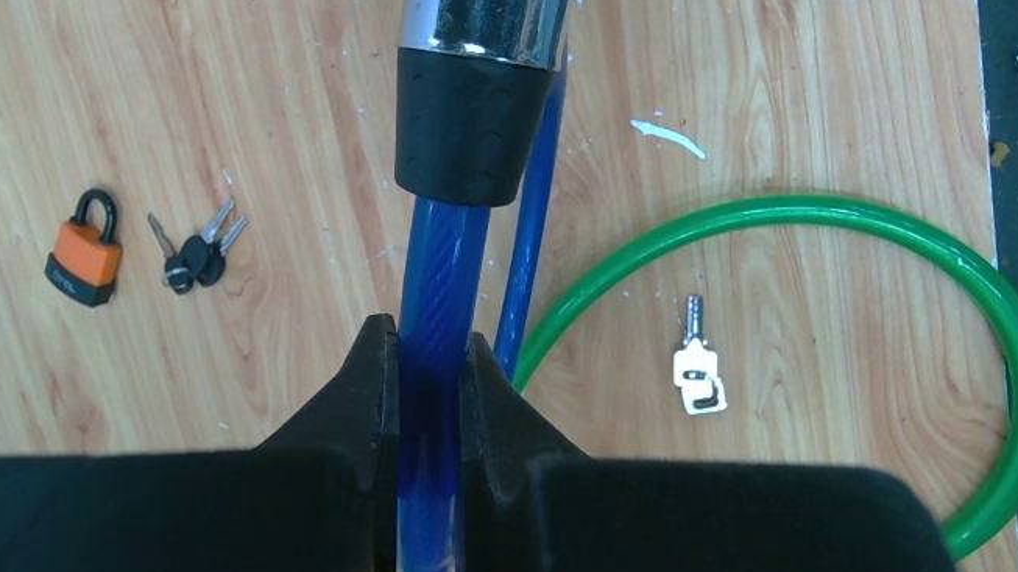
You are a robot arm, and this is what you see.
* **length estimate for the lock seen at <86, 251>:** 71 millimetres.
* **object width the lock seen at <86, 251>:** 41 millimetres.
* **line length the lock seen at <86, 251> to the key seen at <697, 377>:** 366 millimetres.
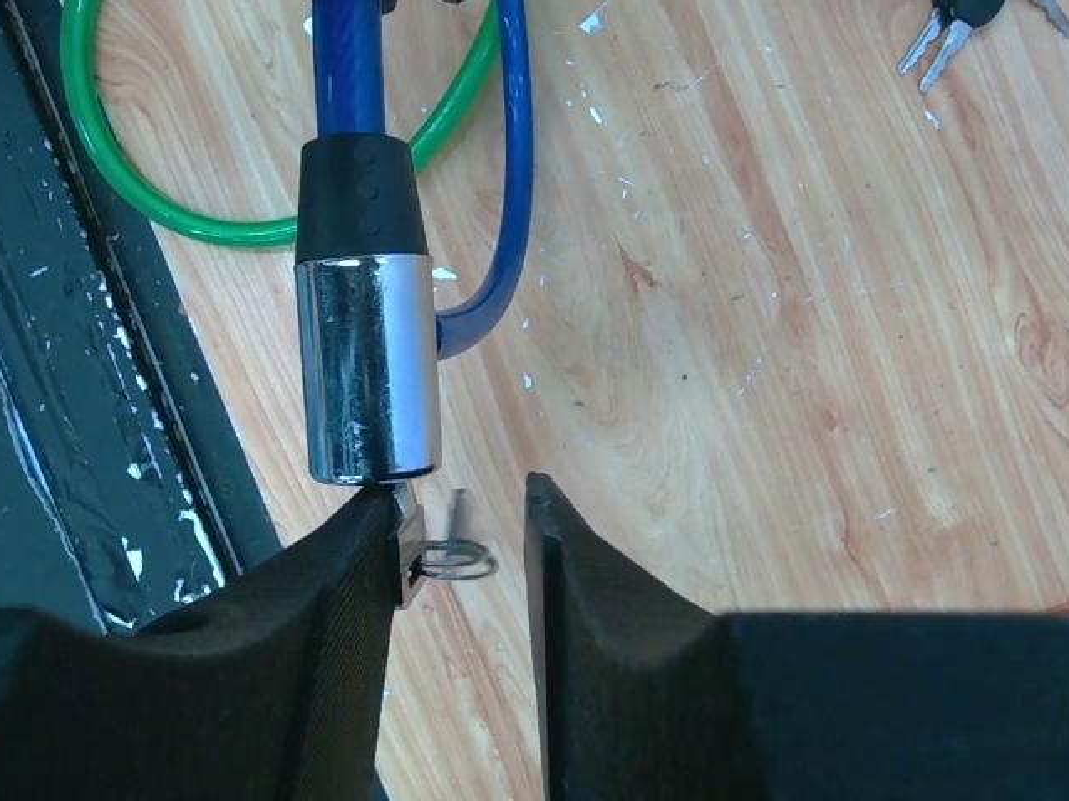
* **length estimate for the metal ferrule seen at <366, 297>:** 39 millimetres.
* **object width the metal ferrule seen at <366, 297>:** 23 millimetres.
